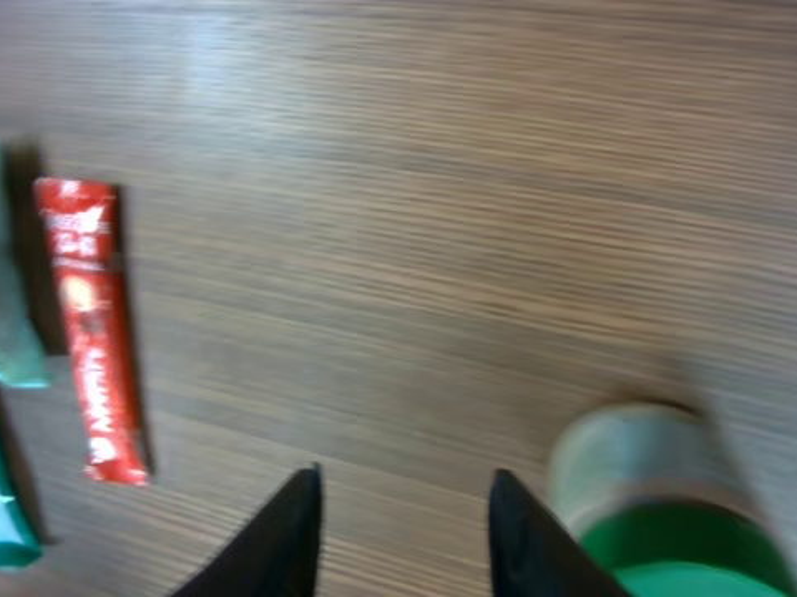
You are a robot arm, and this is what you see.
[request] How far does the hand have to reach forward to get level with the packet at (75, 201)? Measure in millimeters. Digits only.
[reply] 152
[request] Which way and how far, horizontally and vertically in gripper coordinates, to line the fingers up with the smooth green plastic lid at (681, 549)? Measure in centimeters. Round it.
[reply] 7 right and 4 down
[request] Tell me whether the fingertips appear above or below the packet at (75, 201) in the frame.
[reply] below
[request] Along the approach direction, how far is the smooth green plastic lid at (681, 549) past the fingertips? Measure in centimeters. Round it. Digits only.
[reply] 2
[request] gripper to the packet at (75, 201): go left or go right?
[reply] left
